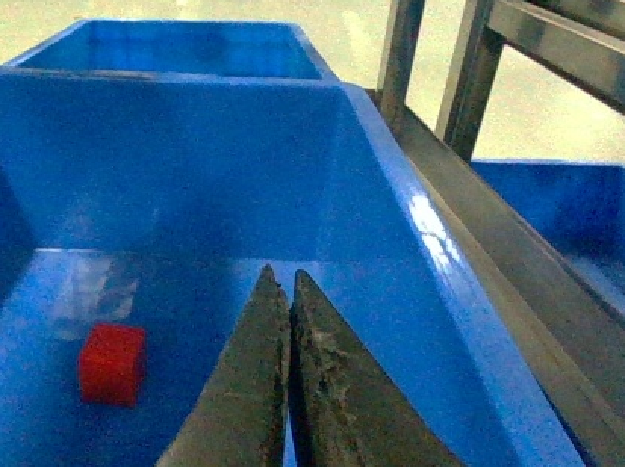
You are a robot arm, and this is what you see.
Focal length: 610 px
Grasp planning: width of the small red magnetic cube seen at (114,352)? [inches]
=> approx. 1.7 inches
How far is the big blue crate seen at (50,221) located from the small red magnetic cube seen at (114,352)? [inches]
=> approx. 7.8 inches
Say the depth of the small red magnetic cube seen at (114,352). [inches]
=> approx. 15.3 inches
distance from camera to the big blue crate seen at (50,221)? [inches]
=> approx. 21.8 inches
